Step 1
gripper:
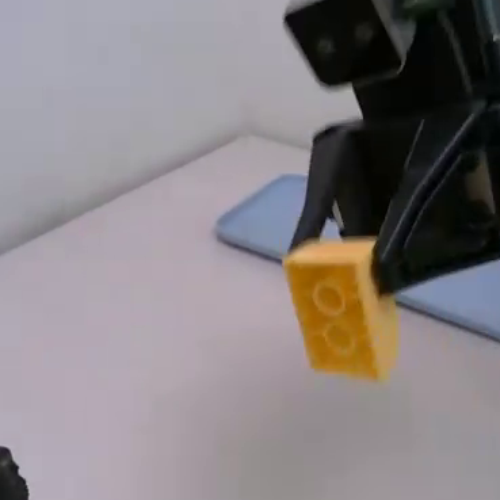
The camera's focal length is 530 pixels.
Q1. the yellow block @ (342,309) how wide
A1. 3 cm

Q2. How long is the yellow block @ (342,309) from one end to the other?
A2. 5 cm

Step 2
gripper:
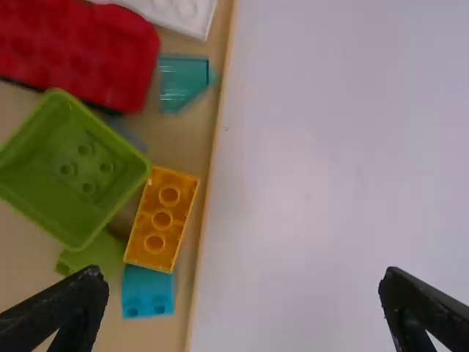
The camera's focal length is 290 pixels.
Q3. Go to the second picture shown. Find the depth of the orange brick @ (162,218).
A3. 18 cm

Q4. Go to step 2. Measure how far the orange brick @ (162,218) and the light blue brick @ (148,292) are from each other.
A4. 5 cm

